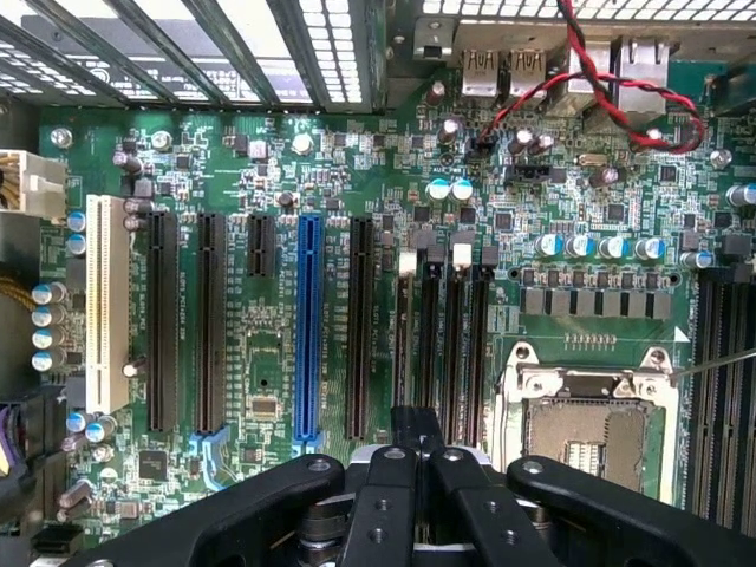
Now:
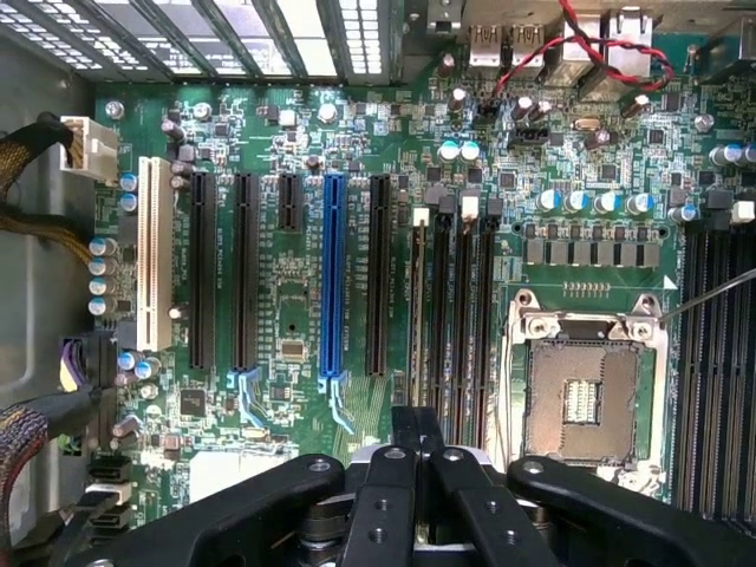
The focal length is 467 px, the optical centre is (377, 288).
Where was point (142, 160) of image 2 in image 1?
[90, 198]
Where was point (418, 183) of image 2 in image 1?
[404, 224]
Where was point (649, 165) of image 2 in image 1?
[659, 205]
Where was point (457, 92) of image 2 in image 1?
[448, 124]
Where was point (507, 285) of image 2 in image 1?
[502, 337]
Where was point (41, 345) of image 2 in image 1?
out of view
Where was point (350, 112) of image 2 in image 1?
[328, 143]
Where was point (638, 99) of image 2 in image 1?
[650, 133]
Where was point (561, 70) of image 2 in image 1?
[565, 101]
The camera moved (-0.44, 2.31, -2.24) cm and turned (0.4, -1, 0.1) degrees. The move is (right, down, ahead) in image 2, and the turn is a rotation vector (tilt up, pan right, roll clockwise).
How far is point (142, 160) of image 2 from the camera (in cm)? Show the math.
In image 1: (90, 198)
Lens distortion: small
Corrected for the turn = (90, 198) rotated by (-0.4, 1, -0.1) degrees = (101, 203)
Disparity in y = 203 - 160 = 43 px
Pixels from centre = 203 - 288 = -85 px
Depth = (focal length * move down - pixels from centre * move ahead) / disparity = (467 * 2.31 - (-85) * (-2.24)) / 43 = (1078.77 - 190.4) / 43 = 888.37 / 43 = 20.7 cm
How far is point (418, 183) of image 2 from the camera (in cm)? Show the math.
In image 1: (404, 224)
Lens distortion: small
Corrected for the turn = (404, 224) rotated by (-0.4, 1, -0.1) degrees = (412, 227)
Disparity in y = 227 - 183 = 44 px
Pixels from centre = 227 - 288 = -61 px
Depth = (focal length * move down - pixels from centre * move ahead) / disparity = (467 * 2.31 - (-61) * (-2.24)) / 44 = (1078.77 - 136.64) / 44 = 942.13 / 44 = 21.4 cm
